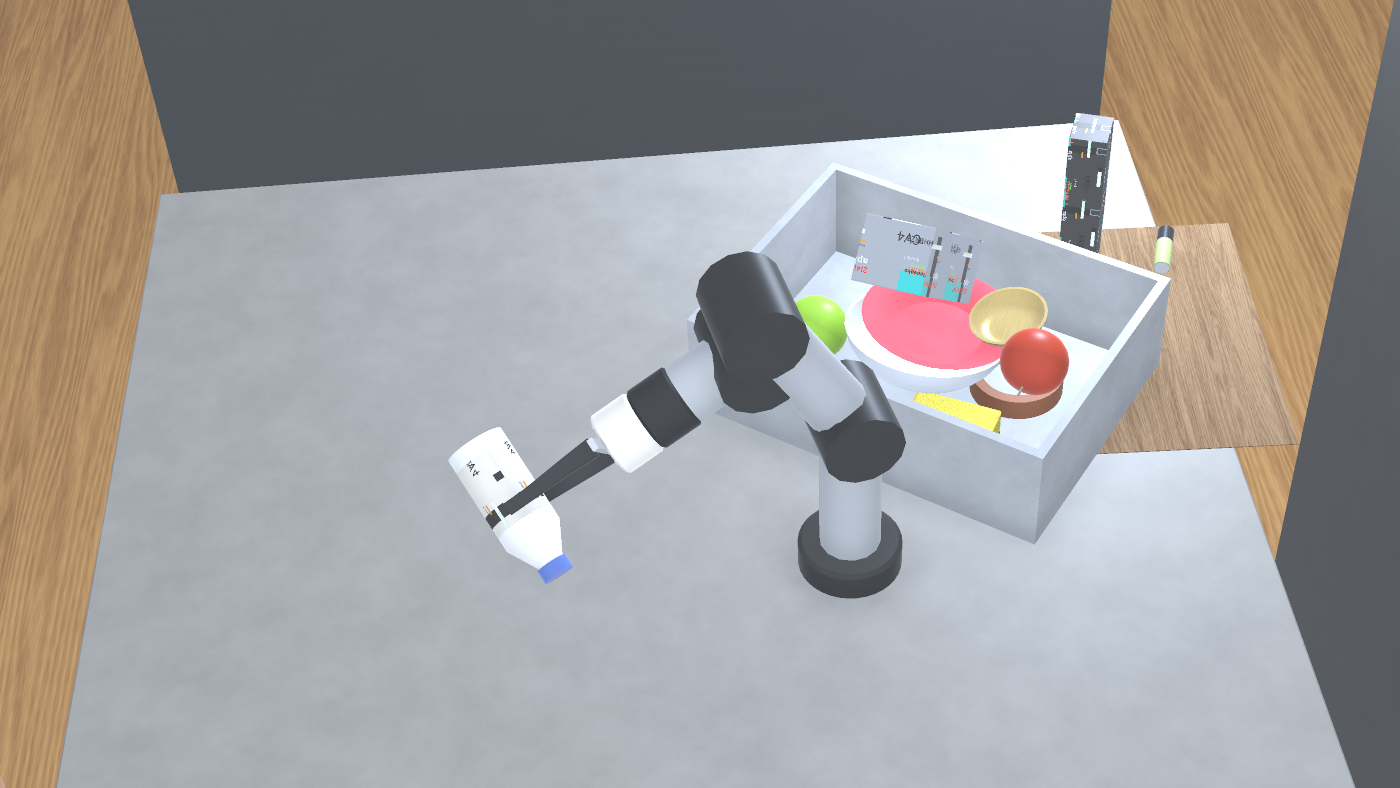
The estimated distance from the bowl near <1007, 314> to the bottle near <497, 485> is 0.6 m.
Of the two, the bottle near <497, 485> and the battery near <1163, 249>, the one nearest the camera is the bottle.
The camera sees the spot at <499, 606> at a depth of 2.1 m.
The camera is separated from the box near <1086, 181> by 2.3 m.
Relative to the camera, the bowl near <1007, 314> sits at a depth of 2.2 m.
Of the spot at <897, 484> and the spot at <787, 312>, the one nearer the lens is the spot at <787, 312>.
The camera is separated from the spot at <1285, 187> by 3.9 m.
